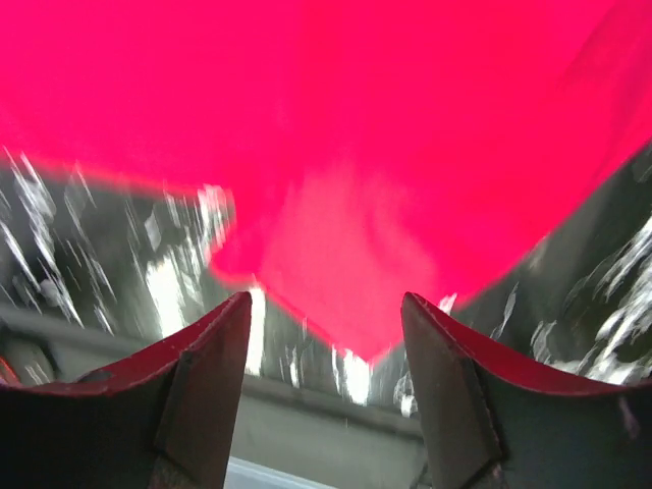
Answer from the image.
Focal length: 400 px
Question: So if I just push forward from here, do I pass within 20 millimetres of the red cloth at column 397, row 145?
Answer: No.

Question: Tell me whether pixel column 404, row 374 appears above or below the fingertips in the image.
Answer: Below.

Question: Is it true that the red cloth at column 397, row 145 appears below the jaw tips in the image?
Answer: No.

